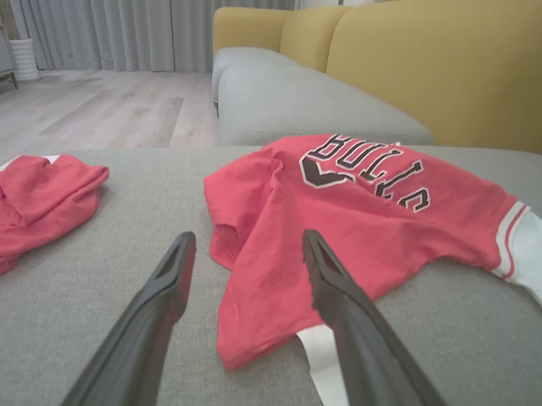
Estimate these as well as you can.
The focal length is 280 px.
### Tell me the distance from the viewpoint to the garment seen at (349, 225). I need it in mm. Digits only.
260

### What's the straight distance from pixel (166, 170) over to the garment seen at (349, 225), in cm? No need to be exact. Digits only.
25

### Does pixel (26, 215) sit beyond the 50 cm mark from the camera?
no

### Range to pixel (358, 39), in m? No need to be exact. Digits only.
1.30

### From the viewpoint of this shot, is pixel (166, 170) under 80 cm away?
yes

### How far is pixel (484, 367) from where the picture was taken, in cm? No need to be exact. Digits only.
19

